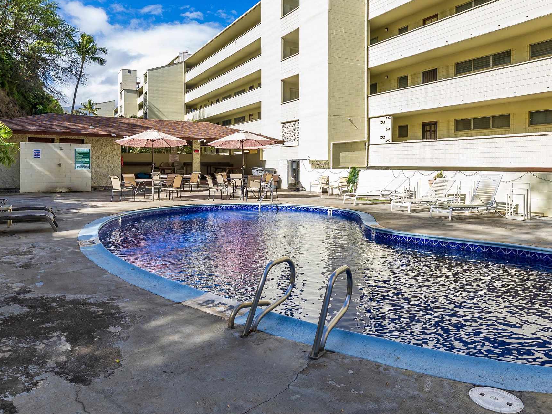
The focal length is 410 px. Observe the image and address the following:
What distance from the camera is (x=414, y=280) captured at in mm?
6377

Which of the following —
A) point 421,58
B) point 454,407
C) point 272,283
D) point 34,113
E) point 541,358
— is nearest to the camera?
point 454,407

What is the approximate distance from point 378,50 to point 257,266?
1706cm

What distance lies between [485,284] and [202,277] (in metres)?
4.27

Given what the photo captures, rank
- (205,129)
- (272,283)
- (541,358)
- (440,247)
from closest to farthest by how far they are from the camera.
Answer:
1. (541,358)
2. (272,283)
3. (440,247)
4. (205,129)

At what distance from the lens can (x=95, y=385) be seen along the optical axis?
9.03 feet

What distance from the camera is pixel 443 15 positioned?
1905cm

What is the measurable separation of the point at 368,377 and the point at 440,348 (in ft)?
5.34

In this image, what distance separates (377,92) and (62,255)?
19774 millimetres

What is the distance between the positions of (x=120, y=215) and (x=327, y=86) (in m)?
13.7

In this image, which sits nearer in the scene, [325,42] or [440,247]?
[440,247]

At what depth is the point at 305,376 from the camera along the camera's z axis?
113 inches

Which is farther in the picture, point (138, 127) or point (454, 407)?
point (138, 127)

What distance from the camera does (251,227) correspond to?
1138 cm

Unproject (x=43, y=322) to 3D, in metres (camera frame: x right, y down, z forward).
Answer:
(-2.08, 1.01, 3.83)

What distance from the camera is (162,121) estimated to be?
2483cm

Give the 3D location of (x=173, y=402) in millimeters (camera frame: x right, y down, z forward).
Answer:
(-605, 1142, 2559)

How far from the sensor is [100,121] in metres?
21.1

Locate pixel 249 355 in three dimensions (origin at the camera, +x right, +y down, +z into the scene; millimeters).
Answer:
(-192, 1099, 3197)

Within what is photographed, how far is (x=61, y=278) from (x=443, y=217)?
9917 mm

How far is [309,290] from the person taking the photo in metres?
5.93

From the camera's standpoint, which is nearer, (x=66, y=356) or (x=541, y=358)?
(x=66, y=356)

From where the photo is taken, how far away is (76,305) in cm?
427
